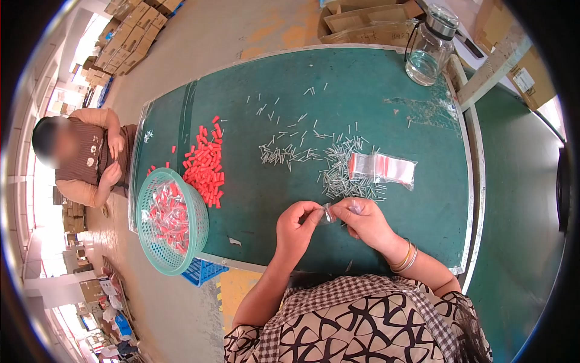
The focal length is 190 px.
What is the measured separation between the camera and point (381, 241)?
26.3 cm

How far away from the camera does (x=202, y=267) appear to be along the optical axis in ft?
3.210

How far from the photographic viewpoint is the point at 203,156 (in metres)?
0.447

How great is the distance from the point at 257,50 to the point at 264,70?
1359 mm

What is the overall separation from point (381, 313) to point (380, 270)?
0.591ft

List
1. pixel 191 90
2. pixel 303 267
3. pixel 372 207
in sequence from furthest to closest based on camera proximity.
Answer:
pixel 191 90 → pixel 303 267 → pixel 372 207

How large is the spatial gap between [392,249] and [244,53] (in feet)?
6.316

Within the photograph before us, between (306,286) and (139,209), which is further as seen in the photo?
(139,209)

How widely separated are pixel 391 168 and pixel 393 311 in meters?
0.261

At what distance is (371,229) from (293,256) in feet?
0.446

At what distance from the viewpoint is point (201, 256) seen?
0.437 metres

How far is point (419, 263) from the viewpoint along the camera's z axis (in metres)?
0.255

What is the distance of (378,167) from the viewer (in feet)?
1.083

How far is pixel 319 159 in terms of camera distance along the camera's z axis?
376 millimetres

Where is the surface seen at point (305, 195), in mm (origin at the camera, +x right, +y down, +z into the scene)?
(32, 13, 385)

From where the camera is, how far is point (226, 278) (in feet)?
4.298

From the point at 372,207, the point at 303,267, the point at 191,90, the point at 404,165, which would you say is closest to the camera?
the point at 372,207

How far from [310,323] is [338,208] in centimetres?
18.5

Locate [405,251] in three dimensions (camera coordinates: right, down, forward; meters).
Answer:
(0.195, 0.105, 0.257)

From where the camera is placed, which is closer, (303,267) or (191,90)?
(303,267)

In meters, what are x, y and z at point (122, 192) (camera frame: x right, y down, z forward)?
(-0.887, 0.014, 0.684)

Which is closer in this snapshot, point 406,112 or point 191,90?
point 406,112

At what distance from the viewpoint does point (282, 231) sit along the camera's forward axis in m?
0.300
